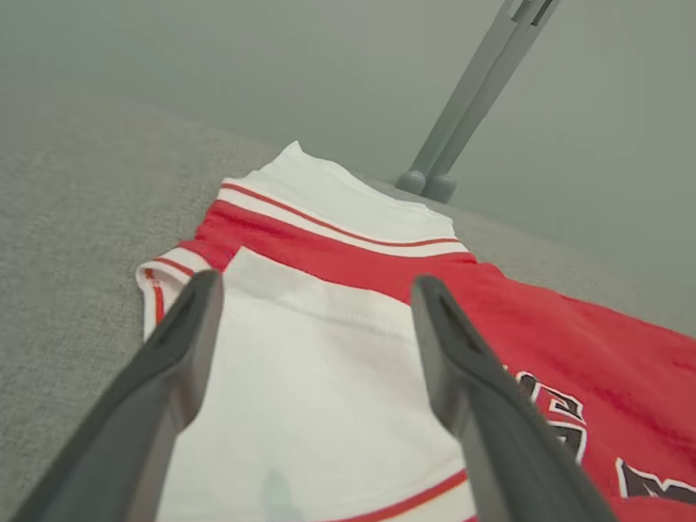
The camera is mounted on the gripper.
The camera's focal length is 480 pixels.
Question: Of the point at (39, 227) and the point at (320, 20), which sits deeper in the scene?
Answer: the point at (320, 20)

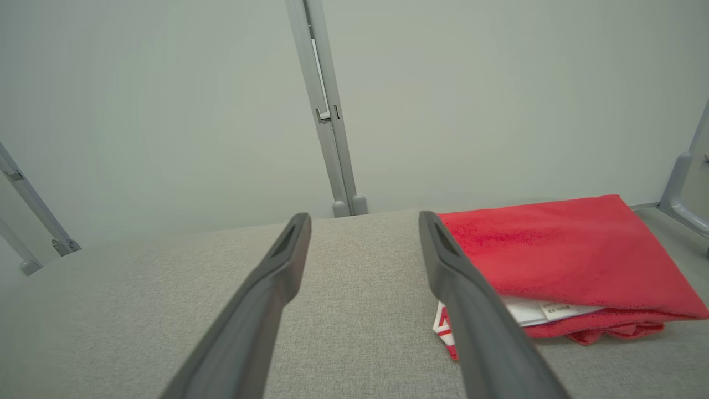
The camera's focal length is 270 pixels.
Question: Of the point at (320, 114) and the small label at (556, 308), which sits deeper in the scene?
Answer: the point at (320, 114)

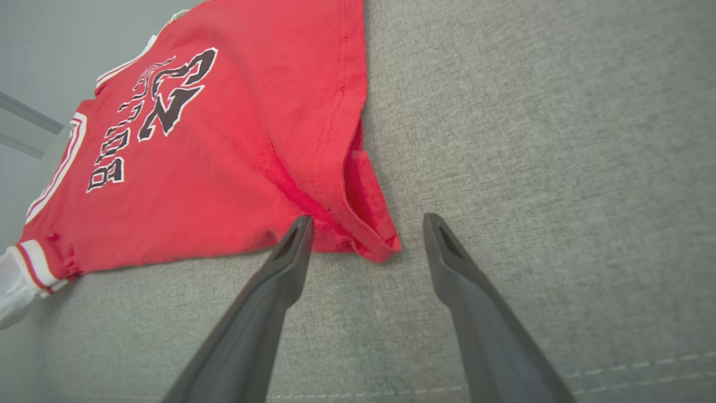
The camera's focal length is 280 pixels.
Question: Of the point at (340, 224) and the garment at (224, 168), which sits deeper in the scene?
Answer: the garment at (224, 168)

